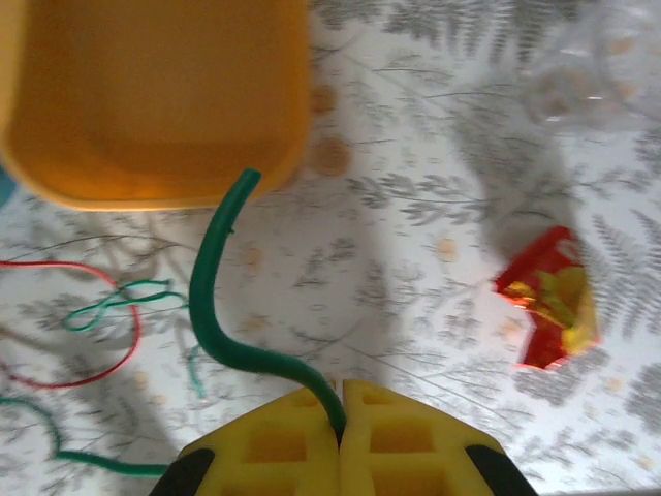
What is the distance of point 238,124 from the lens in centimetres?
27.0

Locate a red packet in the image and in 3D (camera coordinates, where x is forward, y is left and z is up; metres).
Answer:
[547, 300], at (0.254, -0.136, -0.033)

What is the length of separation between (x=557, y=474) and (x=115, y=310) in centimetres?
35.5

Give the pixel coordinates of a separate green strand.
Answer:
(203, 295)

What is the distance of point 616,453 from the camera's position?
1.034 ft

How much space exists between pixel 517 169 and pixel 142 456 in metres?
0.340

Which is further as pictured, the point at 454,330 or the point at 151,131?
the point at 454,330

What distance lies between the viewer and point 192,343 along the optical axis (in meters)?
0.282

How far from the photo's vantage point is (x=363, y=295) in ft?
0.949

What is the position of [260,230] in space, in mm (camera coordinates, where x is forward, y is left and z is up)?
(280, 50, 12)

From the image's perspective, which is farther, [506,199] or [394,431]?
[506,199]

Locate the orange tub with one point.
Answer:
(156, 93)

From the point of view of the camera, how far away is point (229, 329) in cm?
28.4

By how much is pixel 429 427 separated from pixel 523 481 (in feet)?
0.059

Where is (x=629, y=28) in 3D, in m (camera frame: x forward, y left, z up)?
(0.289, -0.215, 0.159)

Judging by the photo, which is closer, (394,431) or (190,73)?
(394,431)

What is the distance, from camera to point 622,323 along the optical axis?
12.08 inches

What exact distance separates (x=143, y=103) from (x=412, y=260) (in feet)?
0.695

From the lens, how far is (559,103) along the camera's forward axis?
0.285 m

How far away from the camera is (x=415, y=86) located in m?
0.281
